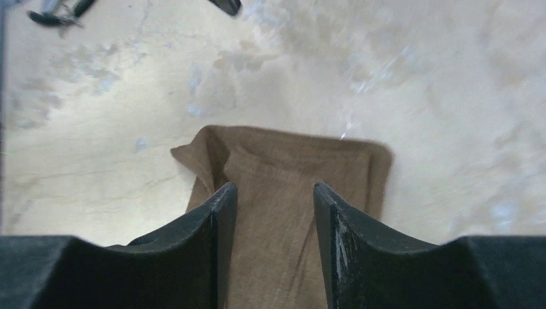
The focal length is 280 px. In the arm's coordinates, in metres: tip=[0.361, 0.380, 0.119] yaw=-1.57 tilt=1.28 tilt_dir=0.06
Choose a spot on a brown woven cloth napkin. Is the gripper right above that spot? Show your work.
Brown woven cloth napkin: at (273, 162)
Spot straight below the gripper: (297, 217)
Offset right in the image ~ -0.022 m
Offset up in the image ~ 0.052 m
Image right, in the arm's axes = (cos(yaw), sin(yaw)) = (cos(-1.57), sin(-1.57)) = (0.001, -1.000)
Image up, in the arm's axes = (-sin(yaw), cos(yaw)) = (1.000, 0.001)
Move = offset right * image right + offset up * image up = -0.022 * (0.001, -1.000) + 0.052 * (1.000, 0.001) = (0.052, 0.022) m
Goal = tip + move = (0.361, 0.380) + (0.052, 0.022) = (0.413, 0.402) m
Distance to move = sqrt(0.052**2 + 0.022**2) = 0.056 m
Lined up (within 0.02 m)? 0.056 >= 0.02, so no
